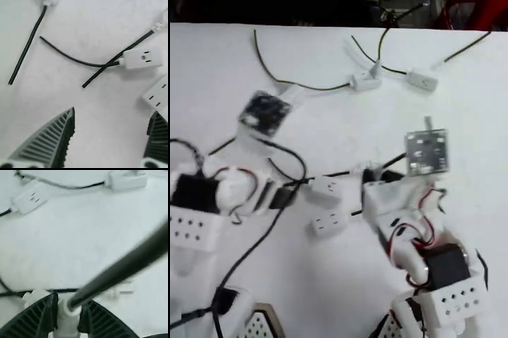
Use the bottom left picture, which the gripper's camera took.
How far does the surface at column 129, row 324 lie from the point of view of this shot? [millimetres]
234 millimetres
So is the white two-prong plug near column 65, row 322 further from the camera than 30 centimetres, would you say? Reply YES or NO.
NO
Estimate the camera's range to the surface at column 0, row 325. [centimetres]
25.0 centimetres
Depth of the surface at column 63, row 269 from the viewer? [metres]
0.271 metres
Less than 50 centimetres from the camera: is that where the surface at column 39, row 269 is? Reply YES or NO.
YES
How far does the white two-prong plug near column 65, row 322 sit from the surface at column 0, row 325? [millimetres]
157 millimetres
